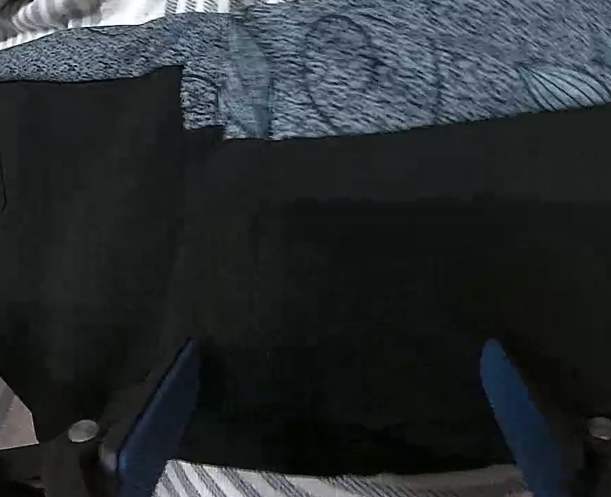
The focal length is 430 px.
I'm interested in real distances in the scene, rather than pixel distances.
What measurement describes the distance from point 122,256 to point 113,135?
58mm

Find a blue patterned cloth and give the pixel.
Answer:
(455, 64)

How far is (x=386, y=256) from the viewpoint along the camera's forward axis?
0.460ft

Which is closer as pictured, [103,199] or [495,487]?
[495,487]

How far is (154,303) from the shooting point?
162 millimetres

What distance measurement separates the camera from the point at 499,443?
0.398ft

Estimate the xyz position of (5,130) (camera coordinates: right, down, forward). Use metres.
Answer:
(-0.184, -0.067, 0.205)

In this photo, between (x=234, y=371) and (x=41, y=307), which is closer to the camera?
(x=234, y=371)

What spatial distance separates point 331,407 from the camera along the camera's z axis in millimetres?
137

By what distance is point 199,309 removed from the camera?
155 millimetres

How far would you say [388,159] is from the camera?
0.146 m

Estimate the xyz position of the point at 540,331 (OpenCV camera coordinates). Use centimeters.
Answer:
(7.6, 2.8, 12.2)

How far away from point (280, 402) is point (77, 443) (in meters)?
0.078

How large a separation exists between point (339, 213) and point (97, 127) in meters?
0.129

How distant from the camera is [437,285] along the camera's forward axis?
0.441 ft

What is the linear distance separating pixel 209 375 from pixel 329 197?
78mm

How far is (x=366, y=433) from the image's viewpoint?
133mm

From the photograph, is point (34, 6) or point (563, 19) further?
point (34, 6)
